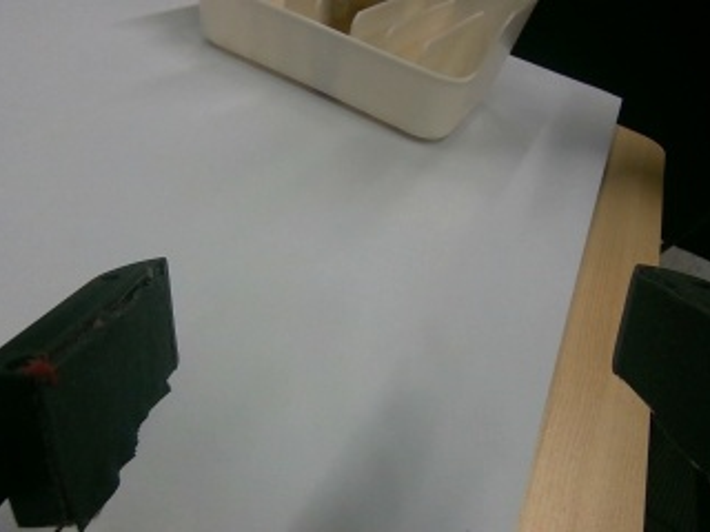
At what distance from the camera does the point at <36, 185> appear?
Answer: ~227 millimeters
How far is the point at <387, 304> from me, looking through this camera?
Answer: ~223 millimeters
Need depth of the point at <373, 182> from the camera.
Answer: ~291 millimeters
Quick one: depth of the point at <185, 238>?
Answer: ~224 millimeters
